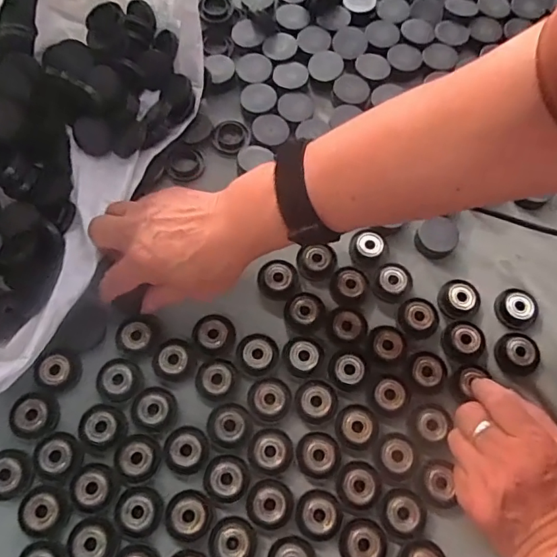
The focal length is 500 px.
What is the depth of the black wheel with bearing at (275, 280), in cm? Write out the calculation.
Edge pixels: (257, 280), (298, 280)
True size ≈ 3.3 cm
Apparent size = 298 - 257 = 41 px
Distance = focal length × true size / apparent size = 500 × 3.3 / 41 = 40.2 cm
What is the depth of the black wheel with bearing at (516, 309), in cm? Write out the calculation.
Edge pixels: (494, 309), (538, 309)
True size ≈ 3.5 cm
Apparent size = 538 - 494 = 44 px
Distance = focal length × true size / apparent size = 500 × 3.5 / 44 = 39.8 cm
